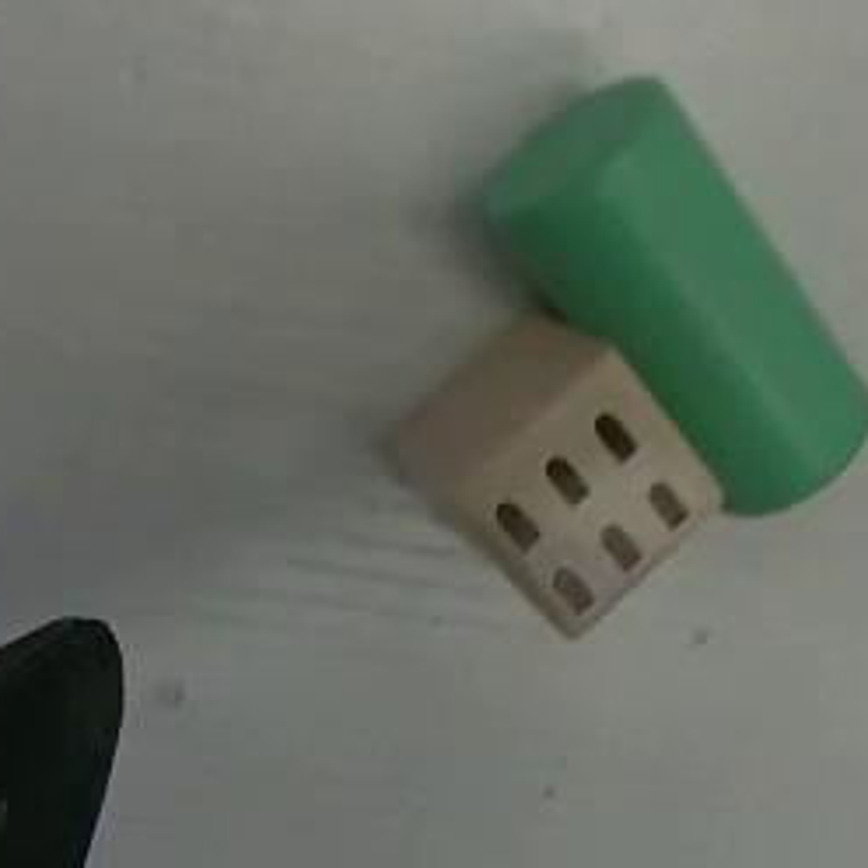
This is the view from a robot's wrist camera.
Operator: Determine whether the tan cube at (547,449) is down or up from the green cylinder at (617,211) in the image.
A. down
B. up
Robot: A
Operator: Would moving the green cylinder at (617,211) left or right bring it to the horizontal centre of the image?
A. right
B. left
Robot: B
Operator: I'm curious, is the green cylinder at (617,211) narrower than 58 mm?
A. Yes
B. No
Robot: A
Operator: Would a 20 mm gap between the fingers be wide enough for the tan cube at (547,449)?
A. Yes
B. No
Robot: B
